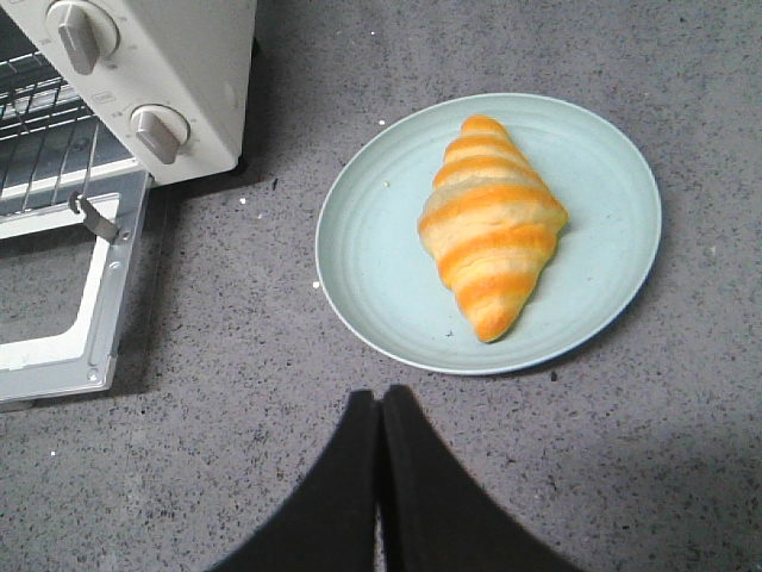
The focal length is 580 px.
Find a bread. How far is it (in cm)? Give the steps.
Pixel: (491, 221)
Endpoints: (437, 262), (544, 182)
Span in pixels = √((544 - 437)² + (262 - 182)²) = 134 px
True span ≈ 7.5 cm
Distance from the camera = focal length · true span / span in pixels = 580 · 7.5 / 134 = 32.5 cm
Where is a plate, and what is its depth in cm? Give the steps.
Pixel: (379, 279)
Endpoints: (317, 233), (659, 233)
Span in pixels = 659 - 317 = 342 px
True span ≈ 20.0 cm
Distance from the camera = focal length · true span / span in pixels = 580 · 20.0 / 342 = 33.9 cm
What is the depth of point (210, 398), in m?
0.361
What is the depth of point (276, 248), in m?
0.414
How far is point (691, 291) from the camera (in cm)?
31.7
